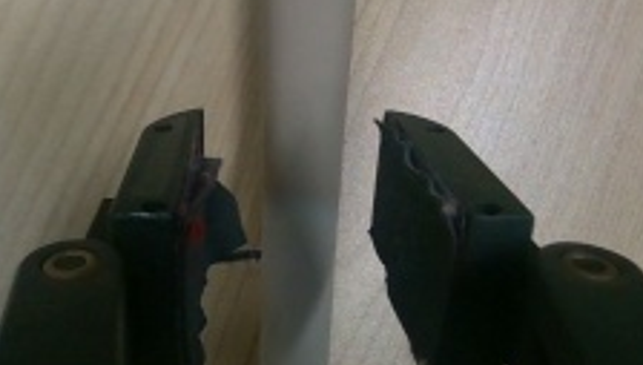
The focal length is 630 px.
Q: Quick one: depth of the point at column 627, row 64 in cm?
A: 16.4
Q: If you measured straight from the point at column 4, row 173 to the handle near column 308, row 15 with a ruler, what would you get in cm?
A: 7.7
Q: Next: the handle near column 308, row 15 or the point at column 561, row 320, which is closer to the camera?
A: point at column 561, row 320
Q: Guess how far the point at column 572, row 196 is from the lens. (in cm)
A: 15.9
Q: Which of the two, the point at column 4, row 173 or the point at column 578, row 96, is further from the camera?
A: point at column 578, row 96
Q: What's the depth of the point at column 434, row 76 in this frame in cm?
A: 15.4
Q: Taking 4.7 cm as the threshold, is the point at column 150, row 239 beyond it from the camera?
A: Yes
